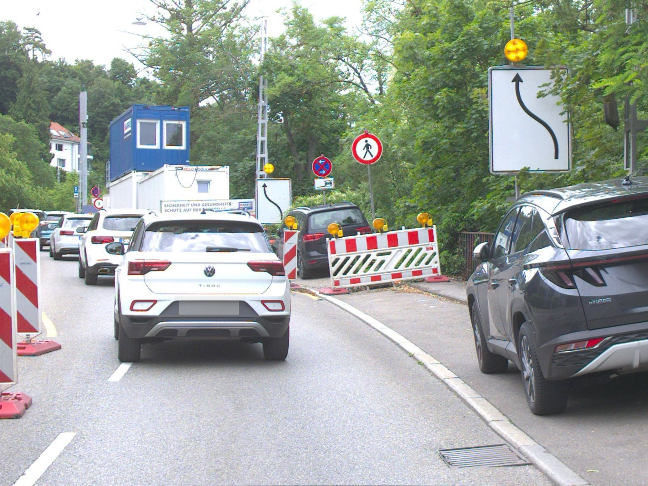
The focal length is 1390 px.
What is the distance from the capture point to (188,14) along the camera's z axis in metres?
69.4

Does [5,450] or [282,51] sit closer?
[5,450]

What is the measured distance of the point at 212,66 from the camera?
197 feet

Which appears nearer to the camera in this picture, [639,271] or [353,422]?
[639,271]

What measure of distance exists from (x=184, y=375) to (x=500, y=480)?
223 inches

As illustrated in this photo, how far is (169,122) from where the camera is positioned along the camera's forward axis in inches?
2327

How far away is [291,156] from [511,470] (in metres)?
48.3

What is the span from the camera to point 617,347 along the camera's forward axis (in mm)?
9414

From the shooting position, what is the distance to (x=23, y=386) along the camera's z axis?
1067cm

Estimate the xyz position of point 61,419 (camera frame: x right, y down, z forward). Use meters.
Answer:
(-2.01, 1.34, 10.64)

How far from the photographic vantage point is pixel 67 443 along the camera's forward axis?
30.9 ft

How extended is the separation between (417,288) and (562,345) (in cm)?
1589

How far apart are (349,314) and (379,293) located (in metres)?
3.45

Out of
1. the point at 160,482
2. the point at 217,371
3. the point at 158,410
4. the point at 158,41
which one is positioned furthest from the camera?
the point at 158,41

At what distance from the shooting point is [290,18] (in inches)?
2001

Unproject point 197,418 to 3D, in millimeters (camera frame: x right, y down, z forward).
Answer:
(-969, 1338, 10625)

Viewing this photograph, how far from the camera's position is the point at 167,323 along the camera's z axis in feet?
43.7

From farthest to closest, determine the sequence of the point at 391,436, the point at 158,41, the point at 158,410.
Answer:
the point at 158,41 → the point at 158,410 → the point at 391,436

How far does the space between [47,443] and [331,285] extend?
20237 millimetres

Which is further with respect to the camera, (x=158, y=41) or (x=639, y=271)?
(x=158, y=41)

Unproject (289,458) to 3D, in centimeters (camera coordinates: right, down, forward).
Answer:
(-22, 137, 889)

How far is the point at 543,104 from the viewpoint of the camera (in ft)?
68.7

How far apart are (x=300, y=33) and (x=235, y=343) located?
129 ft
